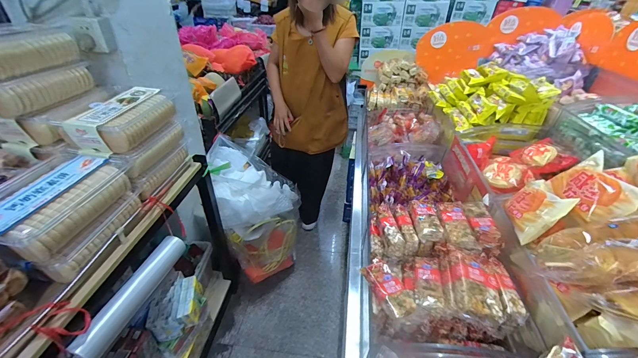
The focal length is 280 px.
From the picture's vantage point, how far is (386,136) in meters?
0.976

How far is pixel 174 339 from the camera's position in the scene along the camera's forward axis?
942 millimetres

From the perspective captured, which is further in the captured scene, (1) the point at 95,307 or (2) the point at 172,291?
(2) the point at 172,291

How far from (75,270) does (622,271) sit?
903 millimetres

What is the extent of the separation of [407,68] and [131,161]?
3.459 ft

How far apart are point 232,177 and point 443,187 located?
3.196ft

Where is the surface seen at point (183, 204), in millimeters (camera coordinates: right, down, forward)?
(-591, 113, 1216)

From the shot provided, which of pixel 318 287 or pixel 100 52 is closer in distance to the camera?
pixel 100 52

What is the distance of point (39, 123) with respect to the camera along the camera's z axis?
2.058 feet

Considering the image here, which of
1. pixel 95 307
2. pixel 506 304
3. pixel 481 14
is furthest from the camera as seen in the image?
pixel 481 14

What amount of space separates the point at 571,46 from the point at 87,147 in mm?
1472

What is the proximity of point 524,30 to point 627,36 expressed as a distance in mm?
344

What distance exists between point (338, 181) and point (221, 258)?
1153 mm

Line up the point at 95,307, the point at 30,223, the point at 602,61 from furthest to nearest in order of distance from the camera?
1. the point at 602,61
2. the point at 95,307
3. the point at 30,223

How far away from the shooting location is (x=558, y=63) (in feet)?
3.109

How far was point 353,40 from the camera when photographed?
1.199 m

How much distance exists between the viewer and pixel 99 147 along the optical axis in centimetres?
68.9

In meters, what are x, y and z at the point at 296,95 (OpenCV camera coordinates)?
(-0.104, -0.397, 1.320)

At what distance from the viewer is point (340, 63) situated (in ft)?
3.891

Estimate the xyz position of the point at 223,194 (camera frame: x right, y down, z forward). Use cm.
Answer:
(-43.6, 7.2, 127.9)

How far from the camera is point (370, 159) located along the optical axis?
0.901m

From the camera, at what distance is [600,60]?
0.906 metres
